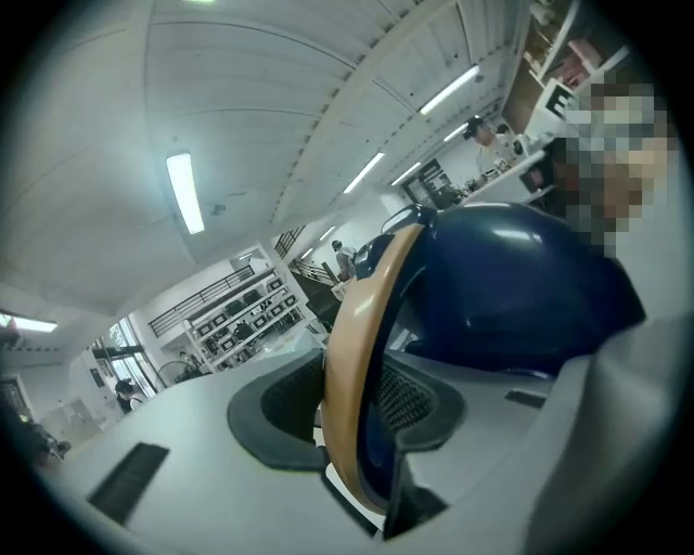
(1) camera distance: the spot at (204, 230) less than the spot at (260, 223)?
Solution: yes
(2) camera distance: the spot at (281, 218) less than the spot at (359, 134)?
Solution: no
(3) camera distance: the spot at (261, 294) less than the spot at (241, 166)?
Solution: no
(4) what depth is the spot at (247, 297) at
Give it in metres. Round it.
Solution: approx. 2.6 m
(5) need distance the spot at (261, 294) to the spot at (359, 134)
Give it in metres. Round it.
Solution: approx. 3.3 m
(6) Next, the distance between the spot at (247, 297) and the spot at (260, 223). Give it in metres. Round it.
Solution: approx. 1.6 m
